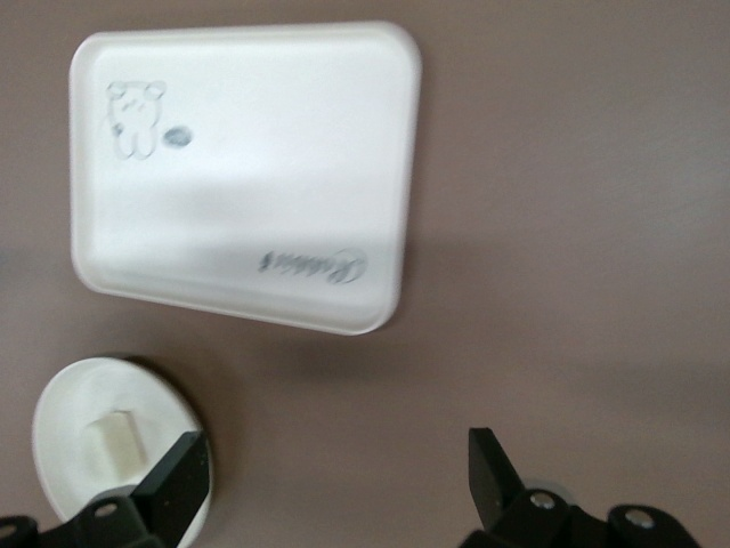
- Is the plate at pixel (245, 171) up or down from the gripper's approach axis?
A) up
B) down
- A
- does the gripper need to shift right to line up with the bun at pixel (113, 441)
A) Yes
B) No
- B
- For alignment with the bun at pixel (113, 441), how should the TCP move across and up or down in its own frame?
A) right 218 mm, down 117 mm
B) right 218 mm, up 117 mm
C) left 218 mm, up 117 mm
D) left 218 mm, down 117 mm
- D
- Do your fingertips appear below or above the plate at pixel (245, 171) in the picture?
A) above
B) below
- B
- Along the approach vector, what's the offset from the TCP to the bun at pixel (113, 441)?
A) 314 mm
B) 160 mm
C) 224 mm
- C
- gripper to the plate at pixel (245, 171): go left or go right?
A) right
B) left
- B
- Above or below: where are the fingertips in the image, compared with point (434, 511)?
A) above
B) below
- A
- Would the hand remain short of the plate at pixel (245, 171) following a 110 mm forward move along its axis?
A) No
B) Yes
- B
